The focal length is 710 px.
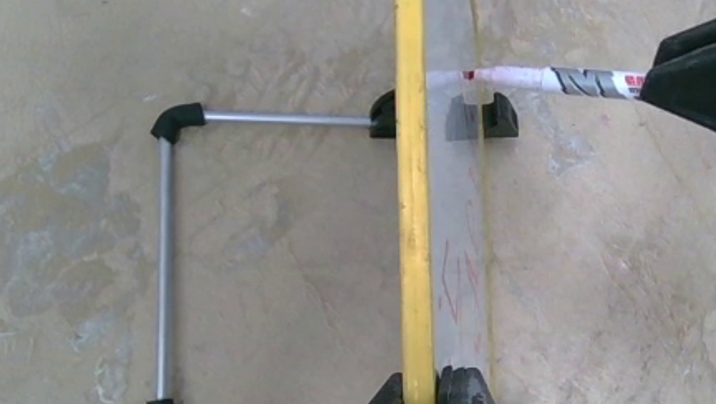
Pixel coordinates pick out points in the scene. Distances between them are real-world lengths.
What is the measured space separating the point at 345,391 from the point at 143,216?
0.120 metres

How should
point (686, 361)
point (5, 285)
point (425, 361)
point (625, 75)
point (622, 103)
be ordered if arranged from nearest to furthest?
point (425, 361) → point (625, 75) → point (5, 285) → point (686, 361) → point (622, 103)

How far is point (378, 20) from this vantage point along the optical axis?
376mm

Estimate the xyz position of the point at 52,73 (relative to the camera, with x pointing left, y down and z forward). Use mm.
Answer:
(133, -56, 349)

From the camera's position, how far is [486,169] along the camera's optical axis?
0.365 m

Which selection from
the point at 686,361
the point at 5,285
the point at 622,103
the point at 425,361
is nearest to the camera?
the point at 425,361

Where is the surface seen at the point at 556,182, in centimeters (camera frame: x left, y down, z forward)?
(-10.5, -1.0, 36.8)

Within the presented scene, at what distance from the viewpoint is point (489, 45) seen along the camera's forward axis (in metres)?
0.381

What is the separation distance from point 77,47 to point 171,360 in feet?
0.487

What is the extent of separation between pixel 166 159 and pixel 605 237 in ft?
0.722

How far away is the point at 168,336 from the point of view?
1.069ft

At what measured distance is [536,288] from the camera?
1.154ft

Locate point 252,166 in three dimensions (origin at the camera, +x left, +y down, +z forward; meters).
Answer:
(0.047, -0.016, 0.349)

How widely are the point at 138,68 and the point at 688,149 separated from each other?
28.8 cm

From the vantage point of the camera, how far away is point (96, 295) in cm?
32.7

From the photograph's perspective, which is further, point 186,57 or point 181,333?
point 186,57

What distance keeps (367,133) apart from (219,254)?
9.2 cm

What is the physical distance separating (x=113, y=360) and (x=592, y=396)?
22.5cm

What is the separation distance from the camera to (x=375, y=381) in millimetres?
332

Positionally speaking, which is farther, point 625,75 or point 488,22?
point 488,22

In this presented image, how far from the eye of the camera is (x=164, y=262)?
33.3 cm

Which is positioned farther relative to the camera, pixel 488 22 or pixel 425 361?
pixel 488 22

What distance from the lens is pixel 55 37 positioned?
0.353 meters
